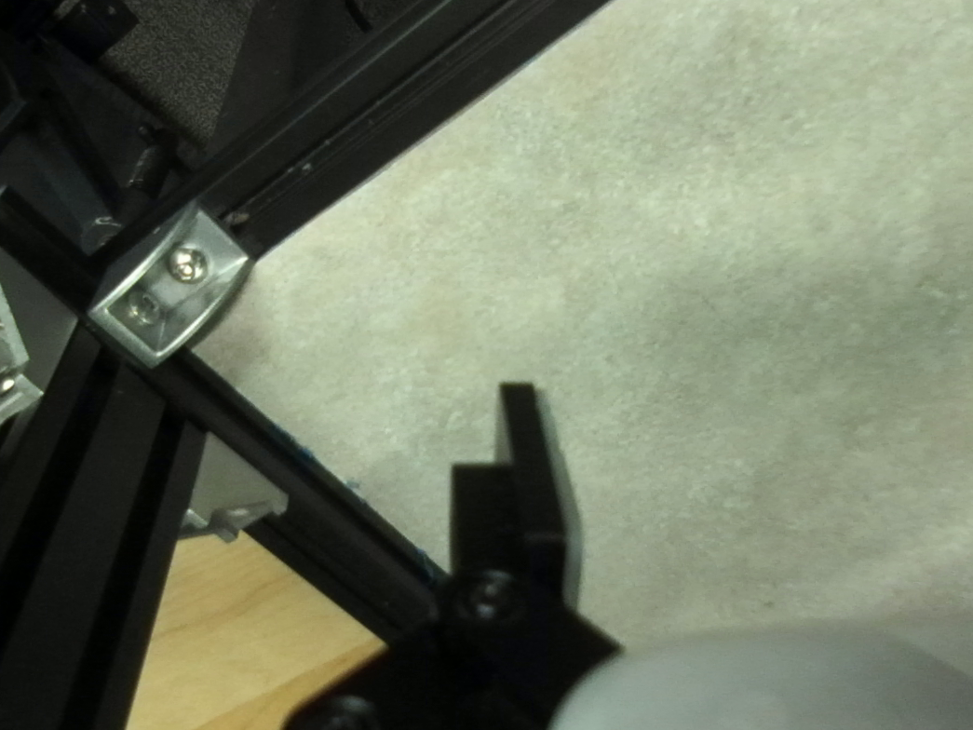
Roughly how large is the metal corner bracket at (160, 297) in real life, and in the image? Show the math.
True size ~ 3.5 cm
Opposite edges: (117, 343), (225, 230)
Size in pixels = sqrt((225 - 117)**2 + (343 - 230)**2) = 156 px
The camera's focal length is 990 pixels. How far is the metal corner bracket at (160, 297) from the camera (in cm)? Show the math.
Depth = focal length * true size / size in pixels = 990 * 3.5 / 156 = 22.2 cm
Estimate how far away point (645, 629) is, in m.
0.315
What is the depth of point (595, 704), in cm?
7.8
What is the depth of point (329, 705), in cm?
9.8
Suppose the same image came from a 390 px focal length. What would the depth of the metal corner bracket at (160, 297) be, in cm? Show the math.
Depth = focal length * true size / size in pixels = 390 * 3.5 / 156 = 8.8 cm
